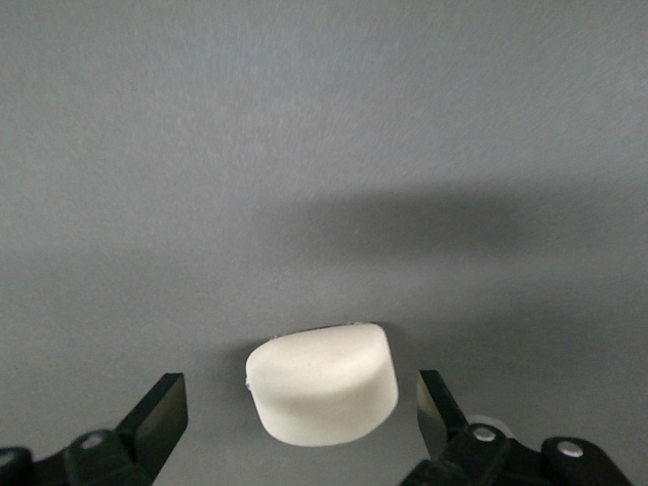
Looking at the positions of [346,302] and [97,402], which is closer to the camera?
[346,302]

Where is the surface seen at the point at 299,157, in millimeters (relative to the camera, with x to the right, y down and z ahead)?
(-10, -36, 169)

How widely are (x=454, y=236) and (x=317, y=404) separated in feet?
0.29

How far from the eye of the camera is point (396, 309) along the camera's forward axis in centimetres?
17.7

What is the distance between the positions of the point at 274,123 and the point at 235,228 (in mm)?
48

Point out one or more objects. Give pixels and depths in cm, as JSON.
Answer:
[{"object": "bun", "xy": [323, 383], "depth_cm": 15.8}]

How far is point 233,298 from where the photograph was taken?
18.4 cm

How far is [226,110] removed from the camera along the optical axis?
0.553 feet

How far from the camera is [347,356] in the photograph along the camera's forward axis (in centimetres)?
16.3

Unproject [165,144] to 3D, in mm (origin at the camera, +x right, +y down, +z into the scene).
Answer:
(-69, -43, 174)

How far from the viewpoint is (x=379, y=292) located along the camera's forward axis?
177mm

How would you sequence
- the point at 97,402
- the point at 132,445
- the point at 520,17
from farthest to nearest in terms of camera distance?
the point at 97,402 → the point at 520,17 → the point at 132,445

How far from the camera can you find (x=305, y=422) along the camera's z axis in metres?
0.16

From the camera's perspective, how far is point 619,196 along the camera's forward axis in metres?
0.16

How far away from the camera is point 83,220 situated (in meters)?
0.18

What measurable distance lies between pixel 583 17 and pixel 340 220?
0.394ft

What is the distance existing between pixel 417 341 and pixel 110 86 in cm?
17.6

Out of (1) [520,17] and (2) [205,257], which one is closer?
(1) [520,17]
